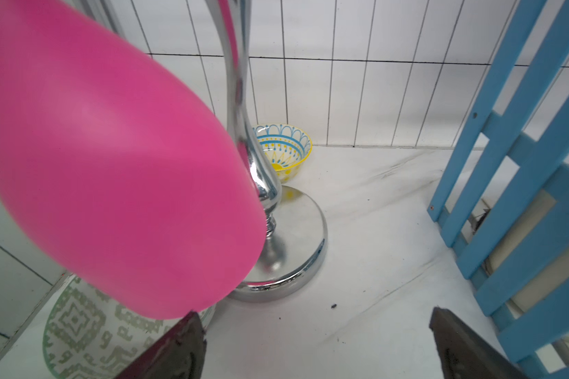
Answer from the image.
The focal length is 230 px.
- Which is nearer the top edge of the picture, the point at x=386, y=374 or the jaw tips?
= the jaw tips
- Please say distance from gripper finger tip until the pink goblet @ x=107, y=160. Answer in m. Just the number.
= 0.088
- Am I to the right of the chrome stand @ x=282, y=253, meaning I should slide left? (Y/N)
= Y
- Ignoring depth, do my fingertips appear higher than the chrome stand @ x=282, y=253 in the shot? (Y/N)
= N
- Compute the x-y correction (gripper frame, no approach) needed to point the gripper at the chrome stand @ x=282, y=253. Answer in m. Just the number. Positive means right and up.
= -0.032, -0.078
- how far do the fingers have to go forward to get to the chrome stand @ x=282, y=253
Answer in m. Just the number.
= 0.125
